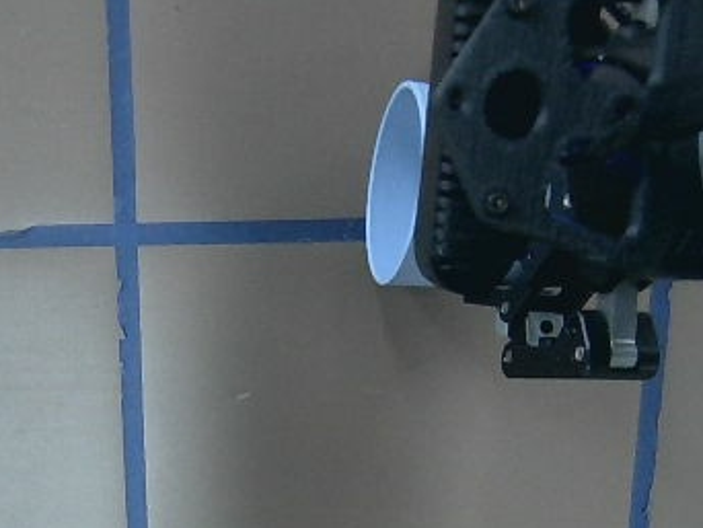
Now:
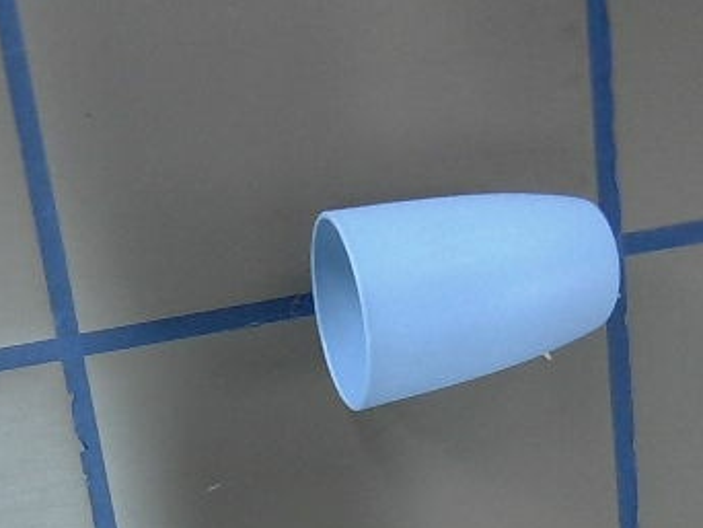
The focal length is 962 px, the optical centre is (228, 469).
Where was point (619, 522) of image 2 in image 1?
[634, 496]
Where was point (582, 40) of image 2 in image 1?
hidden
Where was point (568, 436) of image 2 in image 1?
[597, 401]
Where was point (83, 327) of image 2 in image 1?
[141, 217]
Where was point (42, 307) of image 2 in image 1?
[105, 190]
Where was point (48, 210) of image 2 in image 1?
[127, 95]
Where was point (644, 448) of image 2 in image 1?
[670, 426]
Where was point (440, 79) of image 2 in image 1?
hidden
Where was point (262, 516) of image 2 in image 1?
[285, 431]
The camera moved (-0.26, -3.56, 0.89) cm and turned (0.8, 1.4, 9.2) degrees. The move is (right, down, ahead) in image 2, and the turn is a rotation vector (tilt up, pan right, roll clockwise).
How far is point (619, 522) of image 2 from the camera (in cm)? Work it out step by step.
Same point in image 1: (634, 496)
Lens distortion: small
Corrected for the turn = (634, 496) rotated by (-0.8, -1.4, -9.2) degrees = (607, 446)
Disparity in y = 446 - 522 = -76 px
Pixels from centre = 446 - 469 = -23 px
Depth = (focal length · move down - pixels from centre · move ahead) / disparity = (962 · (-3.56) - (-23) · 0.89) / (-76) = (-3424.72 - (-20.47)) / (-76) = -3404.25 / (-76) = 44.8 cm
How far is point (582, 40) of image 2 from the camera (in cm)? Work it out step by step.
Same point in image 1: hidden, so can't triangulate
Depth ≈ 39.6 cm
